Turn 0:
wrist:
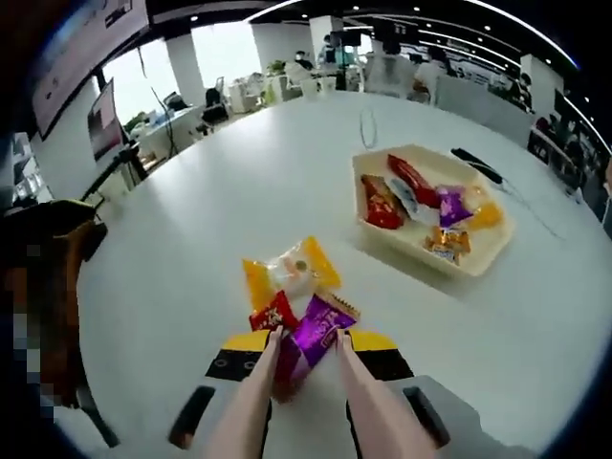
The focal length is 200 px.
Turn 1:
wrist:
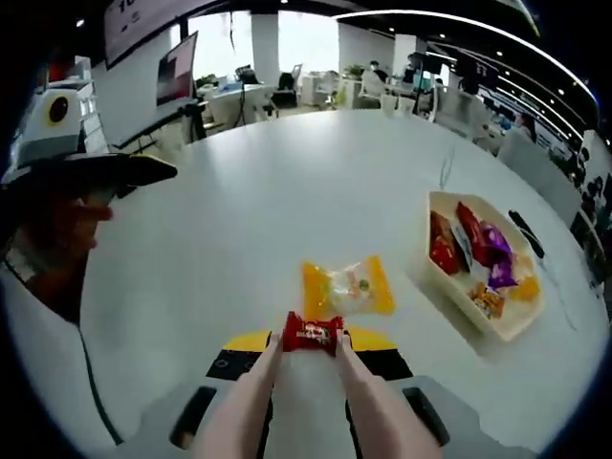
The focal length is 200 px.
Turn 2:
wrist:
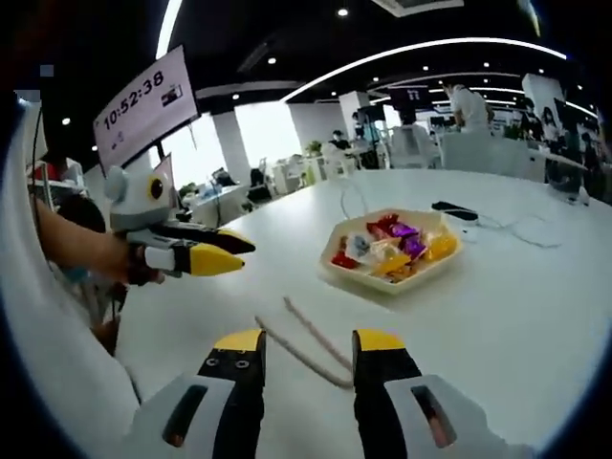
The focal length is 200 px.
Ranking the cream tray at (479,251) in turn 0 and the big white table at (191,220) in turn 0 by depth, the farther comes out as the big white table.
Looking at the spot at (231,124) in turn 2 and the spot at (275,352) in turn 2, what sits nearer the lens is the spot at (275,352) in turn 2.
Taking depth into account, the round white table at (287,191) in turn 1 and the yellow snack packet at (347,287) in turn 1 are 16 cm apart.
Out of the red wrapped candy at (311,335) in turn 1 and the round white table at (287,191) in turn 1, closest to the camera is the red wrapped candy.
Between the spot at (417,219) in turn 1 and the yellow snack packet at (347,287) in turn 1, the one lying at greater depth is the spot at (417,219) in turn 1.
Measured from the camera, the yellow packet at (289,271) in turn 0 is 16 cm away.
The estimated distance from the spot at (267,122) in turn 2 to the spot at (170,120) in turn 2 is 507 cm.
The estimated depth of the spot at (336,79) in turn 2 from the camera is 422 cm.
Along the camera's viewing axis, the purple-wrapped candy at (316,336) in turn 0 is 13 cm out.
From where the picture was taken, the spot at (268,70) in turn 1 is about 327 cm away.
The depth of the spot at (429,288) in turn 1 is 17 cm.
